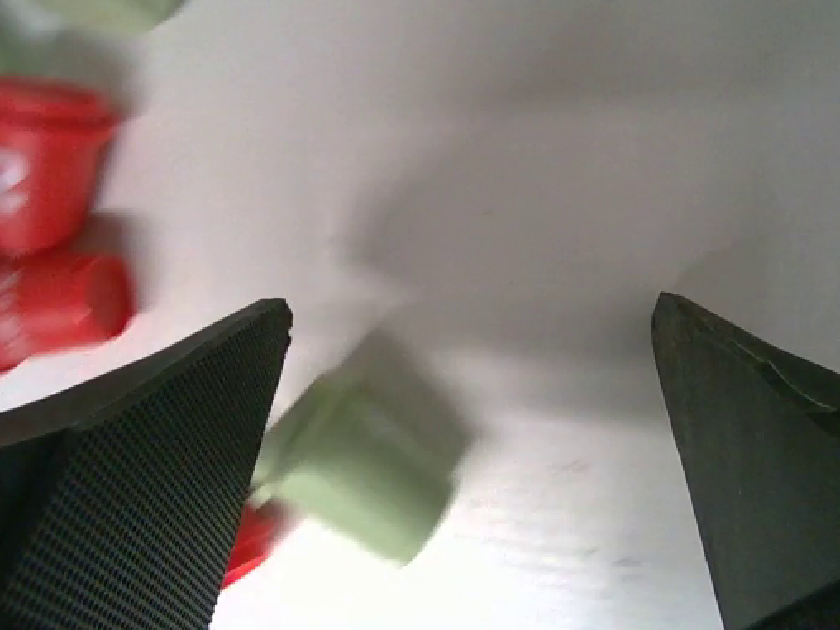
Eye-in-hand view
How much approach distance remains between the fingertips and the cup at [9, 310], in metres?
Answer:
0.010
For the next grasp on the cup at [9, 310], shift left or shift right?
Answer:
left
